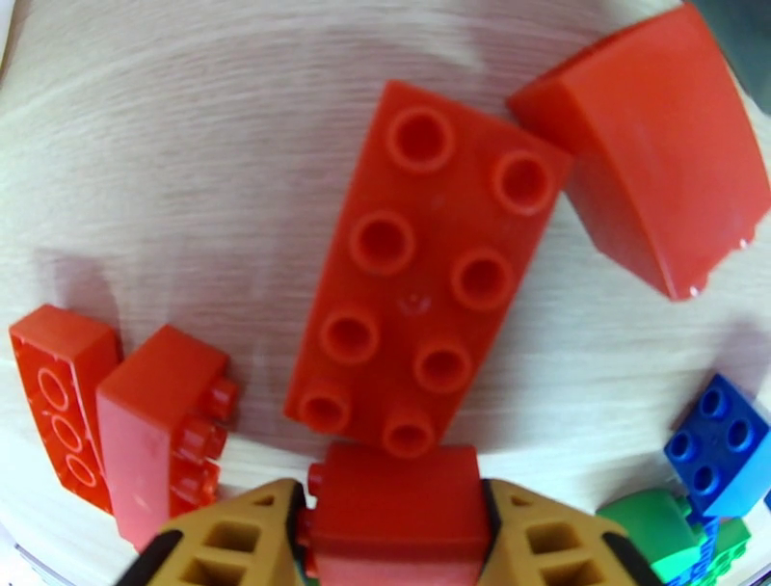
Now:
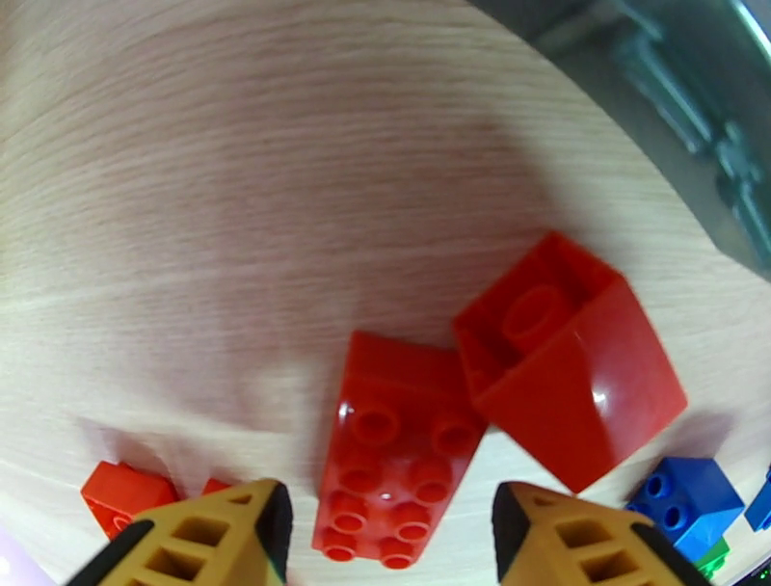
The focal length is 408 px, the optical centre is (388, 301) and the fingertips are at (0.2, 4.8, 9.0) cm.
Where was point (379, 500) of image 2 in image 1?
[400, 304]
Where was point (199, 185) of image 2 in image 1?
out of view
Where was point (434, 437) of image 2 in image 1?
[497, 172]
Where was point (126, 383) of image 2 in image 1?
[101, 181]
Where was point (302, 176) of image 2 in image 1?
out of view
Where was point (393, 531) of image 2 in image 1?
[414, 365]
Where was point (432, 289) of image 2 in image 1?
[486, 62]
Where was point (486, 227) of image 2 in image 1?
[543, 15]
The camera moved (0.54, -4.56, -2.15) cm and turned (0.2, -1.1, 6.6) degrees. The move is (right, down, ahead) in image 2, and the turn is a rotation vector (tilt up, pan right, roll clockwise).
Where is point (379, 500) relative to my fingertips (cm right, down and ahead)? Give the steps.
Same point in image 1: (400, 304)
Lens distortion: too large to triangulate
Depth ≈ 8.6 cm
Right of the camera ≈ -0.2 cm
Down from the camera ≈ 4.6 cm
From the fingertips = (right, down, depth) − fingertips = (-0.2, 4.6, 8.6) − (0.2, 4.8, 9.0) = (-0.4, -0.2, -0.4) cm
If I closed now, would that point be between the fingertips? yes
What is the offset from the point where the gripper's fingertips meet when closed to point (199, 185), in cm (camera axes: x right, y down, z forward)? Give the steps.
Same point in image 1: out of view, so can't triangulate
Depth ≈ 8.0 cm
Right of the camera ≈ -4.2 cm
Down from the camera ≈ -2.6 cm
From the fingertips = (right, down, depth) − fingertips = (-4.2, -2.6, 8.0) − (0.2, 4.8, 9.0) = (-4.4, -7.4, -1.0) cm
If I closed now, would that point be between the fingertips? no
